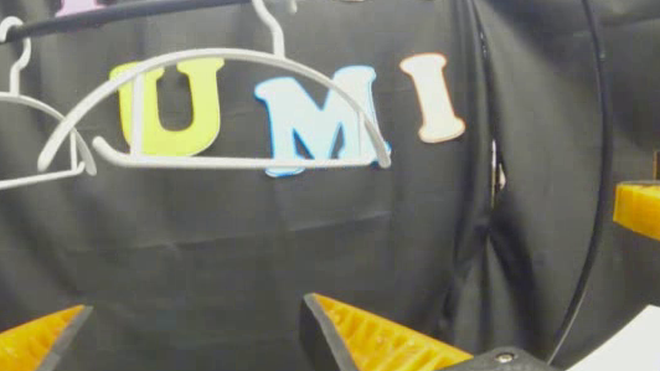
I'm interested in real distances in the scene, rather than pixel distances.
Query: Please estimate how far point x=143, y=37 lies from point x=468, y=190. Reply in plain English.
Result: Looks like 1.158 m.
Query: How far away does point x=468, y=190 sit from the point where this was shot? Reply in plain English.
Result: 1.293 m from the camera.
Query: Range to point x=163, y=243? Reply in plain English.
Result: About 0.967 m from the camera.
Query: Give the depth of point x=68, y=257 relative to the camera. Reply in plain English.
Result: 0.871 m or so.
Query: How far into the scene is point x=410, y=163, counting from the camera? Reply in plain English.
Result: Estimated at 1.216 m.
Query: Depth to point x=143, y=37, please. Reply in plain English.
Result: Depth: 0.946 m.
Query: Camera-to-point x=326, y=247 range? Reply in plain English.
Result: About 1.126 m from the camera.
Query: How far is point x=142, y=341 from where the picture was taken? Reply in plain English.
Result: Somewhere near 0.966 m.
